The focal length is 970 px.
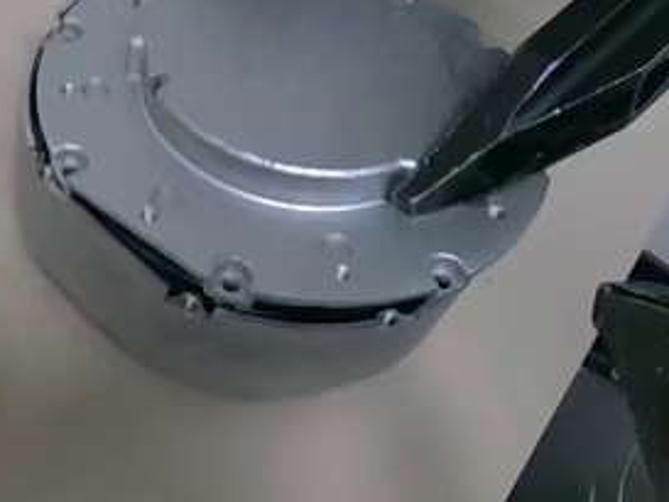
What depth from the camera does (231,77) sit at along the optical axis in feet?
0.540

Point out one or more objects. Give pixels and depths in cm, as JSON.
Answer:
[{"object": "motor housing", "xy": [192, 312], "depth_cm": 15.1}, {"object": "lid", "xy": [295, 104], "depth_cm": 16.3}]

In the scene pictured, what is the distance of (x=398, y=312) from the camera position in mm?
153

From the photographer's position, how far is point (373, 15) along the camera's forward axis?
18.1 cm

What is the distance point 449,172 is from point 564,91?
0.020 metres

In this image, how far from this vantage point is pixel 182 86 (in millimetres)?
161

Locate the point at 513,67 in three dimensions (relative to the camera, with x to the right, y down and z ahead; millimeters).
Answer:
(26, -27, 149)

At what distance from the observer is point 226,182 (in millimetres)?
157

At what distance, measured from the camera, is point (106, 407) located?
163 millimetres

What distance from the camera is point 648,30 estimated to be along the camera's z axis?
145mm

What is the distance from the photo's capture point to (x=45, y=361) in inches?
6.42

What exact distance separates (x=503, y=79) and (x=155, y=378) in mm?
77

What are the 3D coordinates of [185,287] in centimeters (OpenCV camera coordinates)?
(-2.3, 0.6, 14.8)

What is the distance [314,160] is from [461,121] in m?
0.023

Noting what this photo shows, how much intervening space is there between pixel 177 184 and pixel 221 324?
2.4 centimetres
